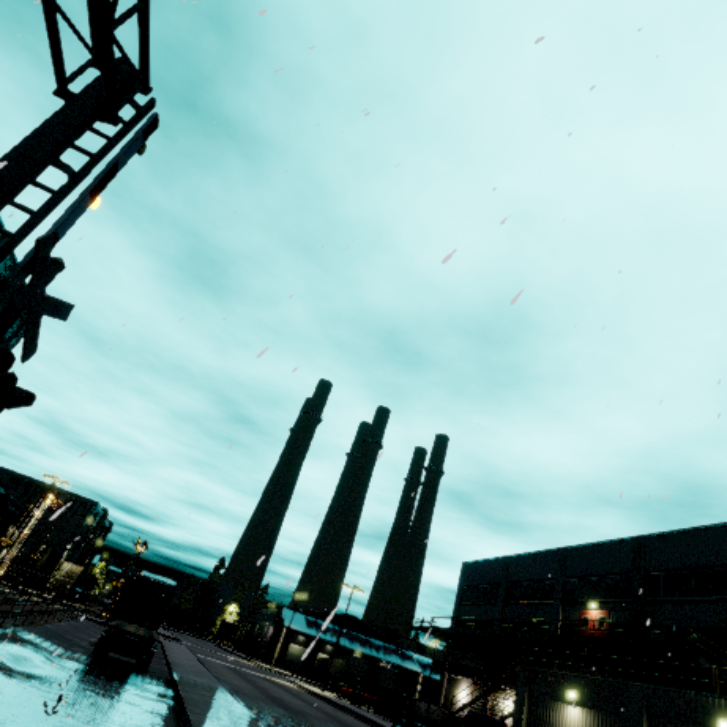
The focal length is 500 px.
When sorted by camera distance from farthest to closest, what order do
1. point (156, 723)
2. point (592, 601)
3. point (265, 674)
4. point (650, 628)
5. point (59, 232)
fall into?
point (265, 674) → point (592, 601) → point (650, 628) → point (156, 723) → point (59, 232)

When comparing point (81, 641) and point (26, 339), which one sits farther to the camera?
point (81, 641)

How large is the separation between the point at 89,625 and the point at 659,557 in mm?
43464

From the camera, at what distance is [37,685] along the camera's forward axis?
15073 mm

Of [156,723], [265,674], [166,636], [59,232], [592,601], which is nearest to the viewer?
[59,232]

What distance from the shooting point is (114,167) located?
269 inches

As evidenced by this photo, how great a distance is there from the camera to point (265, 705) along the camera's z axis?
2628 centimetres

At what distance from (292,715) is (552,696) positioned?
13.0m

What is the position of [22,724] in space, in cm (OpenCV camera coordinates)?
(-662, 708, 1093)

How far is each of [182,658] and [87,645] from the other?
25.2 feet

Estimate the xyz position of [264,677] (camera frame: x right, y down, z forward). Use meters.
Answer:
(-9.05, 29.82, 50.80)

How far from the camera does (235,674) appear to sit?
138 ft

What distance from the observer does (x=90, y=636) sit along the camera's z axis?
118ft

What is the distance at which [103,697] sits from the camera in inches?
644

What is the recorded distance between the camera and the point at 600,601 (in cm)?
3537

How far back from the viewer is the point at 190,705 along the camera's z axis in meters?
16.4

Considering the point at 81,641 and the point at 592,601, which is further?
the point at 592,601

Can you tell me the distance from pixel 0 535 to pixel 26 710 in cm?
8609

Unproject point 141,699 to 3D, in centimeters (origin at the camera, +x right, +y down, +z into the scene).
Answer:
(-728, 1118, 1818)

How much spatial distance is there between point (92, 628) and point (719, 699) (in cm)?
4243

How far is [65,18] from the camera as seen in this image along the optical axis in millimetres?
7256

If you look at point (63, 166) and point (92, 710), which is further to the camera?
point (92, 710)

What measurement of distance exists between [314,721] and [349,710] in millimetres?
15397
